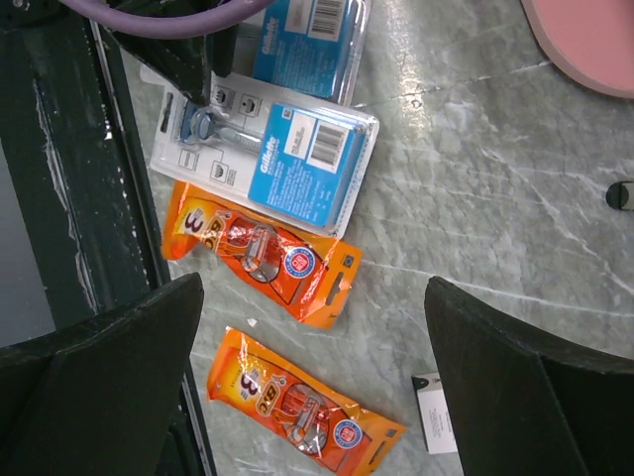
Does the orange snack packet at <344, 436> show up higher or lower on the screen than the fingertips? lower
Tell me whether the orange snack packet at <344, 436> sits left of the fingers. no
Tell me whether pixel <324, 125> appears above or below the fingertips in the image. above
